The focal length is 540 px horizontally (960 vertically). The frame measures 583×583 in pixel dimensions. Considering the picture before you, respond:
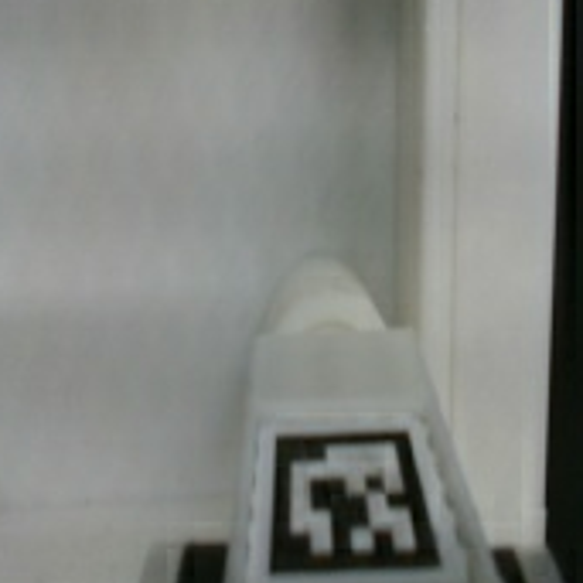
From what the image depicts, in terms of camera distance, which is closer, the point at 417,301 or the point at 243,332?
the point at 417,301

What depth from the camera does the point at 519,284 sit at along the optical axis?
0.112 m

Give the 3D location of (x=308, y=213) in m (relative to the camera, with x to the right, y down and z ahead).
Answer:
(0.004, -0.011, 0.136)

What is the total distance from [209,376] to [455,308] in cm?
6.3

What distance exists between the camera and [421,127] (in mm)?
110

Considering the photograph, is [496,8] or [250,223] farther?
[250,223]

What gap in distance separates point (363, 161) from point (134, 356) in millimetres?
64

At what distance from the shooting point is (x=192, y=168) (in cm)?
13.5

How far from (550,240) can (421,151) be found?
29mm

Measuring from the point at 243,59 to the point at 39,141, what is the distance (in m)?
0.051

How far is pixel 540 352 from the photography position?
0.113 meters

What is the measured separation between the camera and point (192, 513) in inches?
5.45

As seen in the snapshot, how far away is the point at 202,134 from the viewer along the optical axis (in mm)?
134

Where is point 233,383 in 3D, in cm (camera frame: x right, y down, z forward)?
(-1.5, 1.3, 14.0)

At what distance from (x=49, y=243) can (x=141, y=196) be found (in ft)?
0.077

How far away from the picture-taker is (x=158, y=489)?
14.2 cm

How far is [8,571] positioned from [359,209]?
94 millimetres

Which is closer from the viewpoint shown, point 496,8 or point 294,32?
point 496,8

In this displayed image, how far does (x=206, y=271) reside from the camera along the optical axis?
0.450ft

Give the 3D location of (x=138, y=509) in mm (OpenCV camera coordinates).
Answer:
(-39, 32, 140)

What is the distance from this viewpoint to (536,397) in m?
0.114
